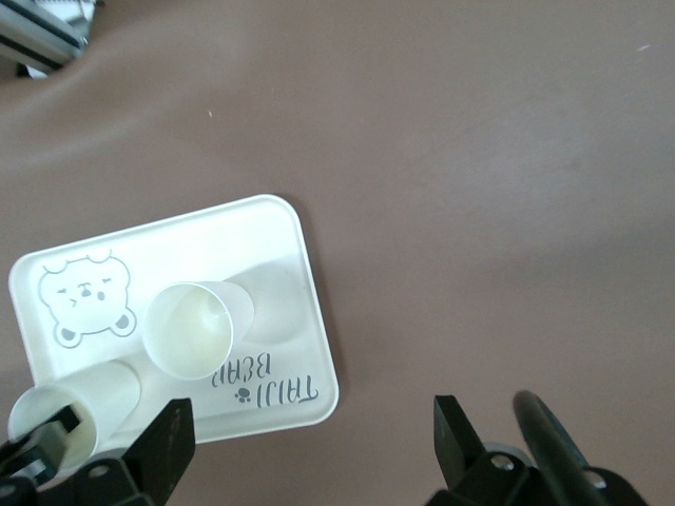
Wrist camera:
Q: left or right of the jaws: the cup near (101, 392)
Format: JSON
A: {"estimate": "left"}
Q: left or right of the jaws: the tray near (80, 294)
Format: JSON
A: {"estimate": "left"}
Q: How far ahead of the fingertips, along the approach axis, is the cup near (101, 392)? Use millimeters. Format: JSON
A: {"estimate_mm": 191}
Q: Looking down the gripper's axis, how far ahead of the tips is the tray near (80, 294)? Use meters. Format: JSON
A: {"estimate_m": 0.255}
